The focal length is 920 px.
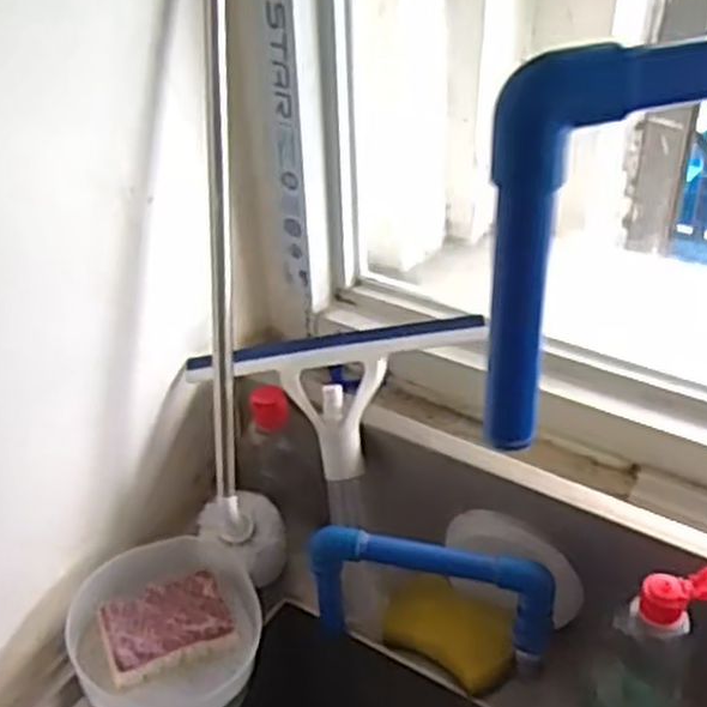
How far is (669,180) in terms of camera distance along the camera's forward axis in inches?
41.46

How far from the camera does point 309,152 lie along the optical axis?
2.453ft

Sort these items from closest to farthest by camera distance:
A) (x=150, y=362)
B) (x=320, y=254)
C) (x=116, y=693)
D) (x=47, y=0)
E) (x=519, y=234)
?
(x=519, y=234)
(x=47, y=0)
(x=116, y=693)
(x=150, y=362)
(x=320, y=254)

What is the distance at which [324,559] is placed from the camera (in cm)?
69.7

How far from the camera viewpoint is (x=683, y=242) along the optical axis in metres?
1.789

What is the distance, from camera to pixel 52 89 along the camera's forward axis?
1.911ft

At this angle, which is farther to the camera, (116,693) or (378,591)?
(378,591)

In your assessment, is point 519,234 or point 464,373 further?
point 464,373

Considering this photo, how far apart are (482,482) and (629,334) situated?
387 mm

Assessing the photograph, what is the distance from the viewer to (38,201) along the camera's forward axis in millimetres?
598

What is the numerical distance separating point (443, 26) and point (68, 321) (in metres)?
0.478

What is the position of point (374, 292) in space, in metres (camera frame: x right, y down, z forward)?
(0.018, -0.054, 0.840)

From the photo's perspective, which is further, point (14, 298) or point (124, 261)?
point (124, 261)

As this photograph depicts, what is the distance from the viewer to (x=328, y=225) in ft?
2.608

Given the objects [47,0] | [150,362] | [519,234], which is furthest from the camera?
[150,362]

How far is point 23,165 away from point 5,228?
0.041m

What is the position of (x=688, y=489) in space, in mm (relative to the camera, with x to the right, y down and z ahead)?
(249, 102, 695)

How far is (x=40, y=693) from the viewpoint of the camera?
26.83 inches

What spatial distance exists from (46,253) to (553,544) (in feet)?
1.385

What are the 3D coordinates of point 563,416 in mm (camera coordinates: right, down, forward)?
(164, 50, 728)

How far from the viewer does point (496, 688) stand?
2.315 ft

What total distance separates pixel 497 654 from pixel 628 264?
557mm

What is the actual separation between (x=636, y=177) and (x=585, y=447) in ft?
1.517
